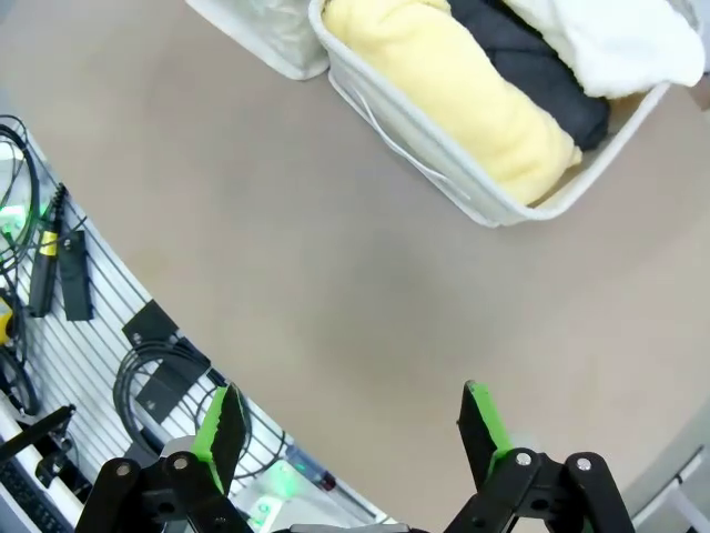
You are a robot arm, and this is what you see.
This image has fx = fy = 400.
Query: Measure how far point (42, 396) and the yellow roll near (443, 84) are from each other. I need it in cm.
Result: 86.1cm
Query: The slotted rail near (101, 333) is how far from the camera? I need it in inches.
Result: 22.6in
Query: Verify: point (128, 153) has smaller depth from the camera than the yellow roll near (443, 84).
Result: No
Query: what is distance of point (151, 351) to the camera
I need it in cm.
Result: 54.9cm
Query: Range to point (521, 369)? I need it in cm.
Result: 36.9cm
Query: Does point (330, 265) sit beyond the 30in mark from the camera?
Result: No
